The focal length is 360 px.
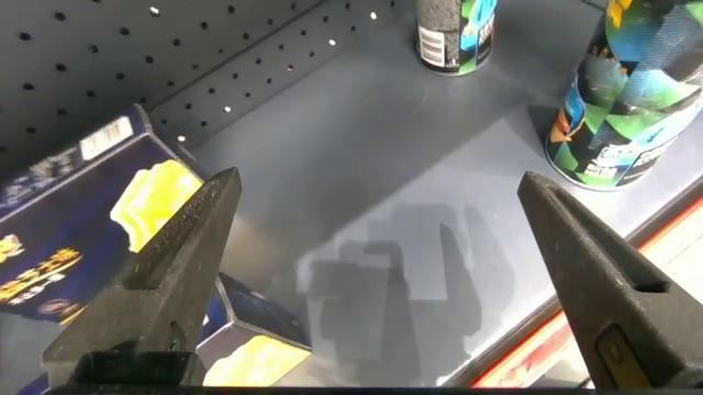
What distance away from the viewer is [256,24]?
0.291 m

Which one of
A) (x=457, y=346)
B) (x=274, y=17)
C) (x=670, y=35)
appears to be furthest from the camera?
(x=274, y=17)

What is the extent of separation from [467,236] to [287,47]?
0.223 meters

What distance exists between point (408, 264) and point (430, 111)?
13.8 cm

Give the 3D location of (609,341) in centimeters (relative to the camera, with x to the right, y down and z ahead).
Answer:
(5.9, 3.2, 8.2)

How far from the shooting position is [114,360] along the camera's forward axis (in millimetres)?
63

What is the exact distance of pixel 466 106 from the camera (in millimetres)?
302

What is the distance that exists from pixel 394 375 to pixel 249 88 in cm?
26.7

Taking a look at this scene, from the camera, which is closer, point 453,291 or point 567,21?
point 453,291

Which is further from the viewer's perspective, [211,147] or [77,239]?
[211,147]

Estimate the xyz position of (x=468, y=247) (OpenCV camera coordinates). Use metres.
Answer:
(0.079, 0.031, 0.242)

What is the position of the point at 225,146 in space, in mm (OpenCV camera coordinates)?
(-116, -51, 333)

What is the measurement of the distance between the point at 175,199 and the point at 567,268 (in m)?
0.239

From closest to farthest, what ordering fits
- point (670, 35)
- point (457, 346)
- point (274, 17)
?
point (670, 35), point (457, 346), point (274, 17)

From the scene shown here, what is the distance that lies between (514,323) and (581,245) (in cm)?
14.2

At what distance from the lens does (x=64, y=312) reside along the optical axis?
0.270 metres

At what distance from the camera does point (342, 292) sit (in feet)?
0.800

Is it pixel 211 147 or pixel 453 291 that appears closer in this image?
pixel 453 291

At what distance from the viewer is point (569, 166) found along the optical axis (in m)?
0.243

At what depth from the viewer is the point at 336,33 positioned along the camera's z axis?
331 mm

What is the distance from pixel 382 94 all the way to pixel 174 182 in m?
0.190

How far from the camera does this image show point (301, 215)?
0.920 feet

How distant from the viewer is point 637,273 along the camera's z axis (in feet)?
0.273
